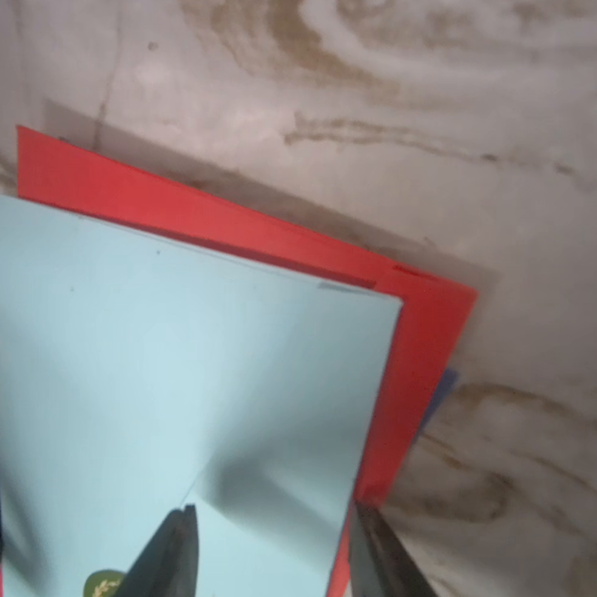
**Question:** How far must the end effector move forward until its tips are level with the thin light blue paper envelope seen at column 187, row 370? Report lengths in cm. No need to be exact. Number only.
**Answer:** 2

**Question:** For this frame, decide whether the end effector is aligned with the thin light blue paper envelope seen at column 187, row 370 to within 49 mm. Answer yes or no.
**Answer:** Yes

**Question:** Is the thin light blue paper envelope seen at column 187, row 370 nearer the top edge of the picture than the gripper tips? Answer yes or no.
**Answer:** Yes

